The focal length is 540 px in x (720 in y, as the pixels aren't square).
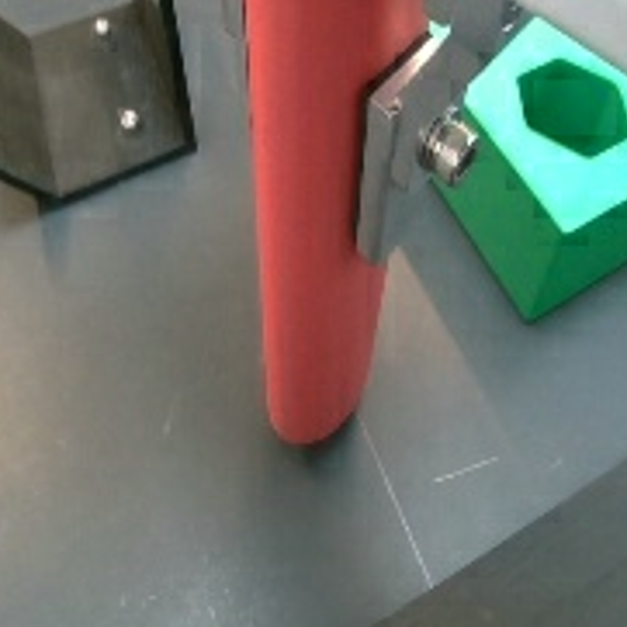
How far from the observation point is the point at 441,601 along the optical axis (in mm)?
192

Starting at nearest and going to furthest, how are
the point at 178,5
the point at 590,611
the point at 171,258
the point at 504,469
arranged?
the point at 590,611, the point at 504,469, the point at 171,258, the point at 178,5

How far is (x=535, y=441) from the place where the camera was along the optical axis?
0.230 meters

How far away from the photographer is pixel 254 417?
234 mm

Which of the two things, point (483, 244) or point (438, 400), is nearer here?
point (438, 400)

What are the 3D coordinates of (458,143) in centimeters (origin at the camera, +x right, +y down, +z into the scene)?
(3.2, -2.8, 11.9)

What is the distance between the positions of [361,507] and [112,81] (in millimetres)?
240

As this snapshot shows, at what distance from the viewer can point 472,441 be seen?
0.756ft

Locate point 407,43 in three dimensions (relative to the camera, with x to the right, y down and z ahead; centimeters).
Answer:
(2.1, -4.6, 12.0)

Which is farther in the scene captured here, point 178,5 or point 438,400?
point 178,5

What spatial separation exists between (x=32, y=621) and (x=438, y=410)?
0.170m

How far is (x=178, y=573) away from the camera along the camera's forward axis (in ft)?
0.681

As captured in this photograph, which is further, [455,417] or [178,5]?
[178,5]

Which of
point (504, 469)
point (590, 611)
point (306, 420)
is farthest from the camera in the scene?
point (504, 469)

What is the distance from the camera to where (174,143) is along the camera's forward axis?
0.297 m

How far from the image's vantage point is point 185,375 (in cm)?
24.3

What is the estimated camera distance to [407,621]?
0.190m

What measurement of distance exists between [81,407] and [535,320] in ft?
0.682

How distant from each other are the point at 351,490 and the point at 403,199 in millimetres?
113

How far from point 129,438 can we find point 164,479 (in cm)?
2.2

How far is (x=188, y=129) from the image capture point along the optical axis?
0.294 metres

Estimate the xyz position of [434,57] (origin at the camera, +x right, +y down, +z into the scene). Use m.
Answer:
(0.026, -0.041, 0.114)
